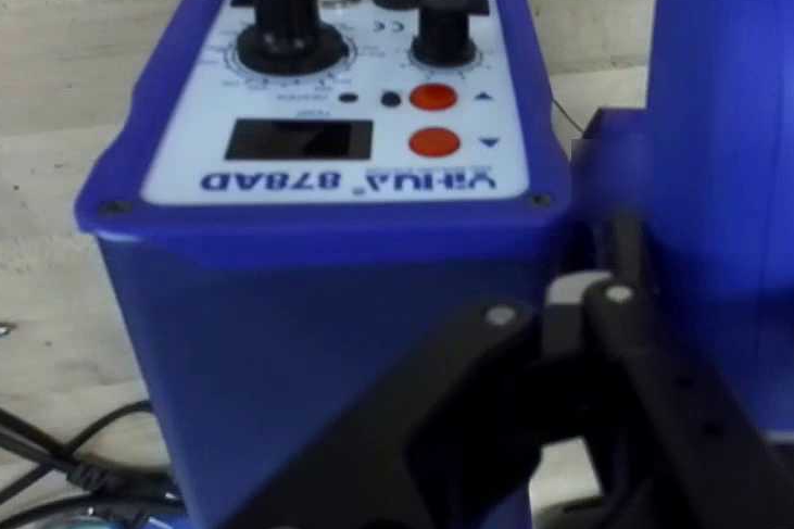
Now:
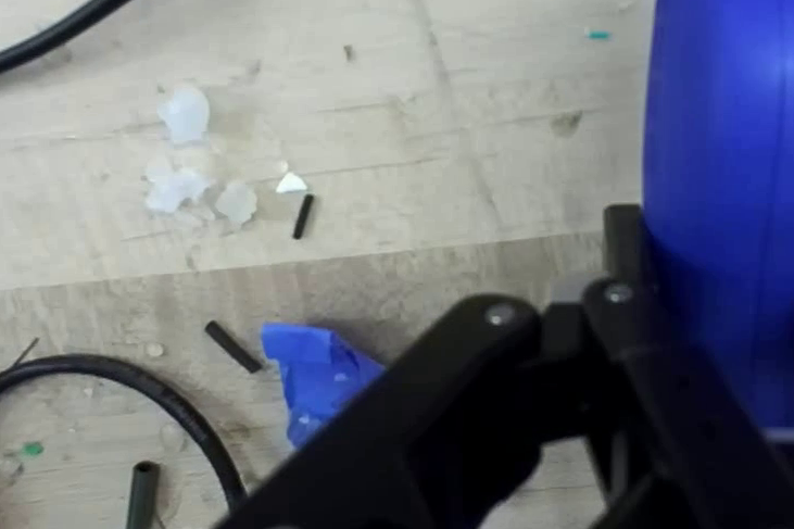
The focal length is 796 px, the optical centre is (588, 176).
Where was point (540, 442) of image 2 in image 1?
on the gripper
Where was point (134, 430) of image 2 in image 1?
out of view
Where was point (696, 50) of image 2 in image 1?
moved
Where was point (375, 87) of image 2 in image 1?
out of view
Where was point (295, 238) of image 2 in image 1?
out of view
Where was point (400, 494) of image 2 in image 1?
on the gripper
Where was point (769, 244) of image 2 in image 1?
moved
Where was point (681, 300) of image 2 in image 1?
moved
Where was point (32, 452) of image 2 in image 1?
out of view
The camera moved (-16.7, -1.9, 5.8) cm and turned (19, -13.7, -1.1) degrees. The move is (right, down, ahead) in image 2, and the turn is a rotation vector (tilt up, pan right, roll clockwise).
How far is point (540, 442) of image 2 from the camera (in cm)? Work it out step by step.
In image 1: it moves with the camera, so can't triangulate
Depth by eye ≈ 12.0 cm
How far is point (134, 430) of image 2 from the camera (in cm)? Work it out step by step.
In image 1: out of view, so can't triangulate
Depth by eye ≈ 25.9 cm
